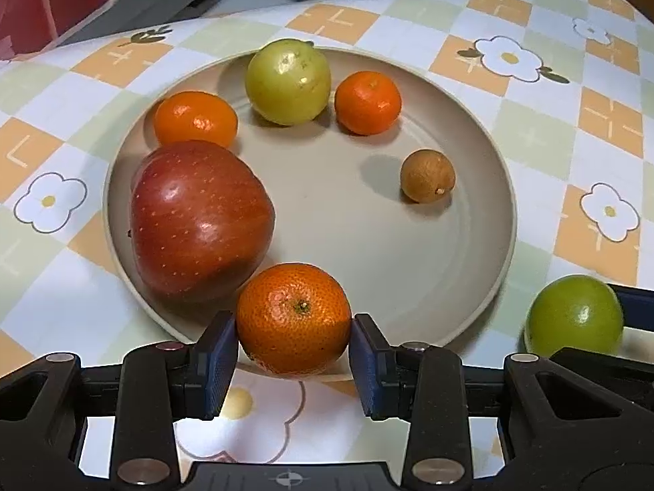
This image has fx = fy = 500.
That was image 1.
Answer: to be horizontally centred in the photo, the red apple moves right.
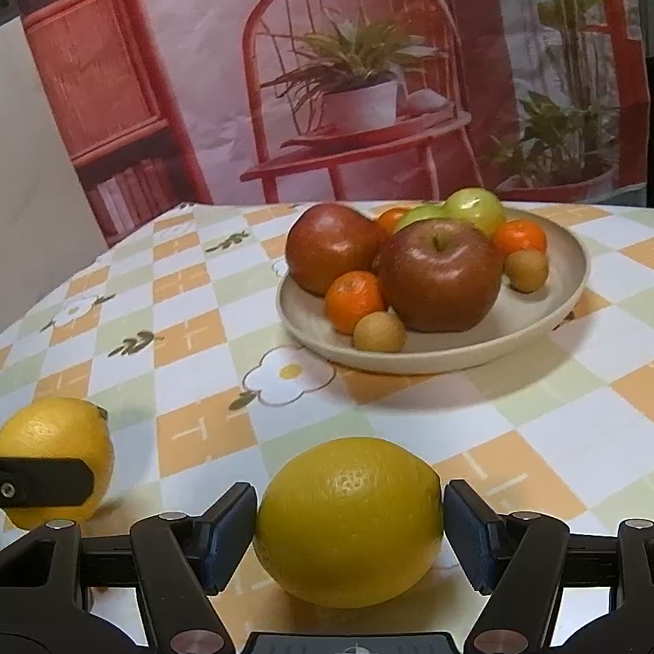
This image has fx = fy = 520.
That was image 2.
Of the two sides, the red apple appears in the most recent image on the right.
